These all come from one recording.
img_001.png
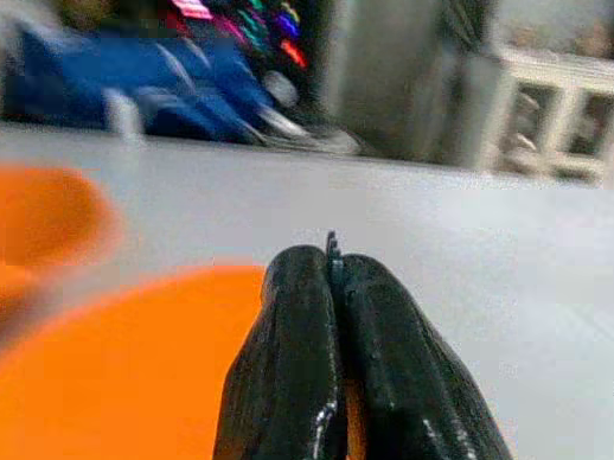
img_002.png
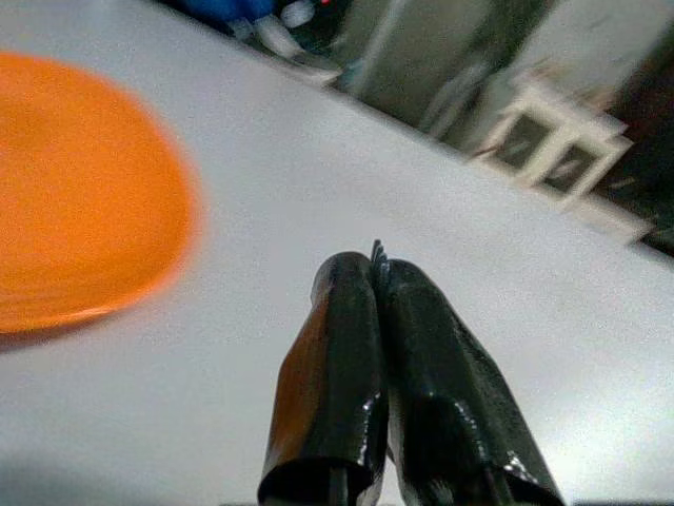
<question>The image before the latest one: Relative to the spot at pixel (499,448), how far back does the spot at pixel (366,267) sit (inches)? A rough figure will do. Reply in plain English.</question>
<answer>1 inch farther.</answer>
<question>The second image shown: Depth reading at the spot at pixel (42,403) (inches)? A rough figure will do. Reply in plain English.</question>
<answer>Depth: 5 inches.</answer>
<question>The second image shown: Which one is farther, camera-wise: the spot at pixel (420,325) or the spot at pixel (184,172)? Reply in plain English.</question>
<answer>My answer is the spot at pixel (184,172).</answer>
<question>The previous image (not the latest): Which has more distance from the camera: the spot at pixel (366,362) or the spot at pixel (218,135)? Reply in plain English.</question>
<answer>The spot at pixel (218,135) is more distant.</answer>
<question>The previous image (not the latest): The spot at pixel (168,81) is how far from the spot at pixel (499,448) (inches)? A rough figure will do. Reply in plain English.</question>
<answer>About 28 inches, straight-line.</answer>
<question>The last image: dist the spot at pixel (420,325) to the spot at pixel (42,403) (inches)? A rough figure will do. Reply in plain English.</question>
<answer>About 5 inches, straight-line.</answer>
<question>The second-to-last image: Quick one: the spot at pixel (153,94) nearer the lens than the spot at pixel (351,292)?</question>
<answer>No.</answer>
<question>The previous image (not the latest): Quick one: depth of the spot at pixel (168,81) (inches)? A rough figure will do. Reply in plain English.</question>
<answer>Somewhere near 27 inches.</answer>
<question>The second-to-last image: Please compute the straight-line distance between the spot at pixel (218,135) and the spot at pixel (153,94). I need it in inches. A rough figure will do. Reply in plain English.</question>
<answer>Somewhere around 5 inches.</answer>
